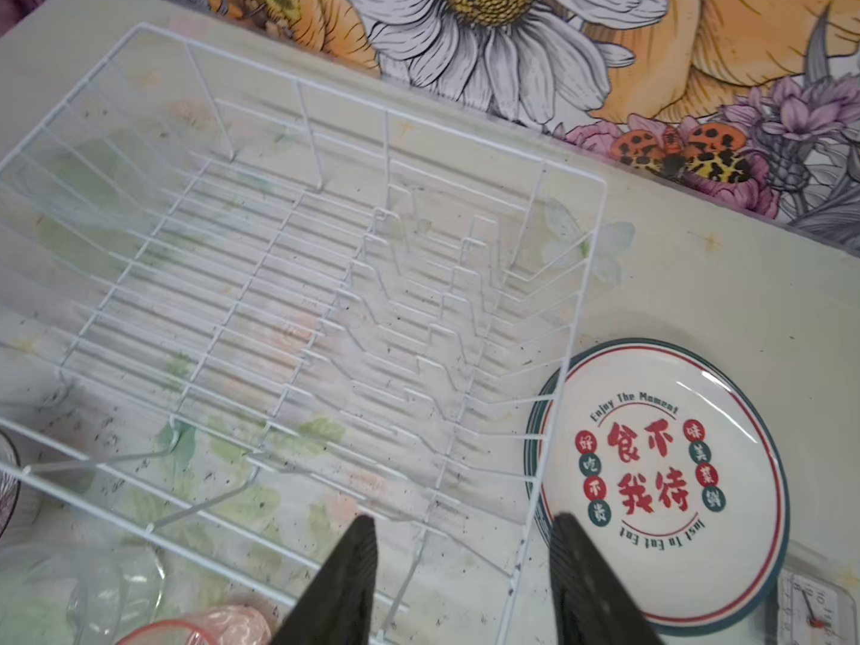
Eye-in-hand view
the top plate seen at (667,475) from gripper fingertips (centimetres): 29.7
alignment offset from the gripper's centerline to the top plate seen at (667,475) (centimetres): right by 17.0, then down by 17.4
